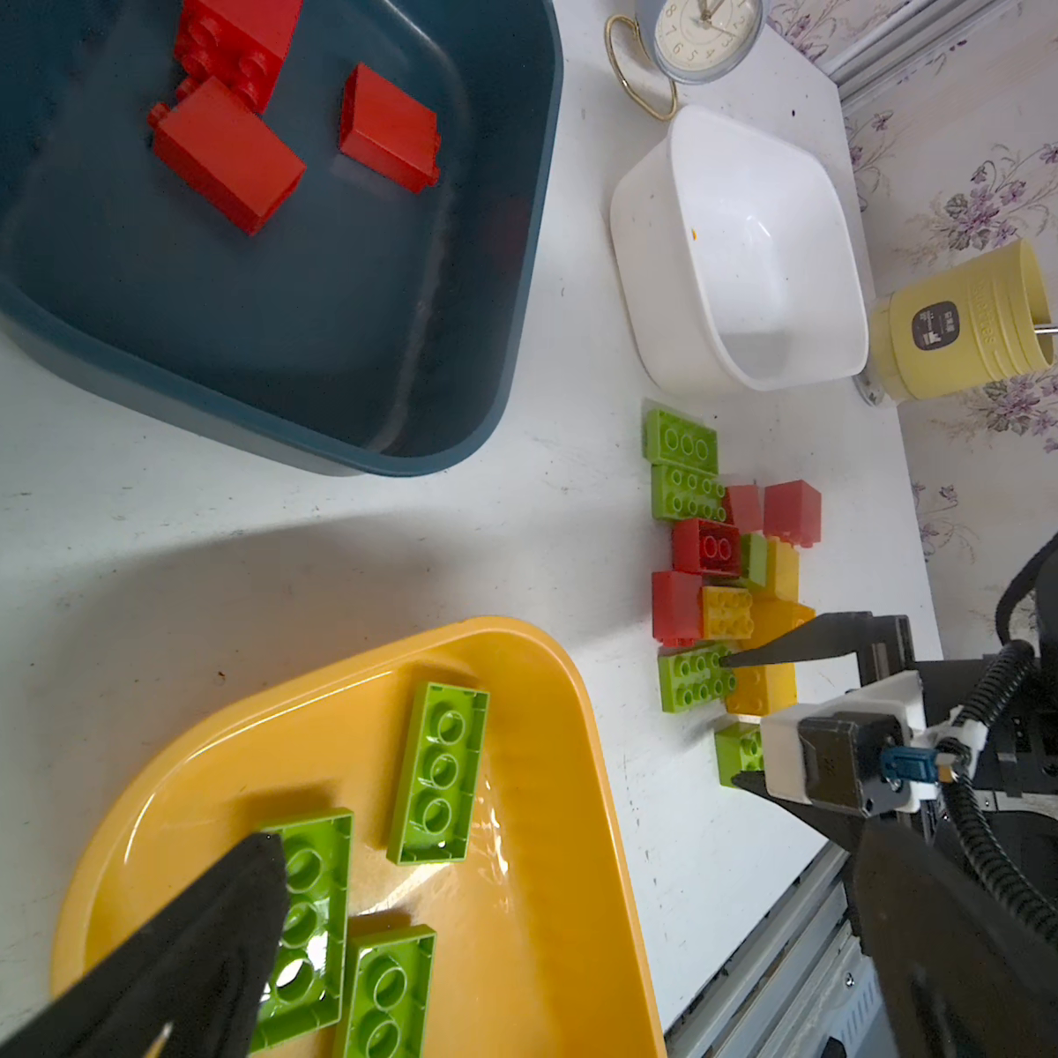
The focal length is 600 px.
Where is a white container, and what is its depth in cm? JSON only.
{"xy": [734, 255], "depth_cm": 48.9}
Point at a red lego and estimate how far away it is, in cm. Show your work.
Position in the image: (388, 130)
Edges: (368, 166), (413, 99)
Apparent size = sqrt((413 - 368)^2 + (166 - 99)^2) = 81 px
Physical size ≈ 3.6 cm
Depth = focal length * physical size / apparent size = 600 * 3.6 / 81 = 26.7 cm
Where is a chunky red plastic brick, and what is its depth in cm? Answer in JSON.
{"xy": [234, 38], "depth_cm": 21.0}
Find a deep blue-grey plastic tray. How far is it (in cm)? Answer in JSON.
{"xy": [323, 343], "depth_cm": 24.5}
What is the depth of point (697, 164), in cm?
40.8
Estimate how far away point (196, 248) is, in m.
0.22
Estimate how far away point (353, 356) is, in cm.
25.3
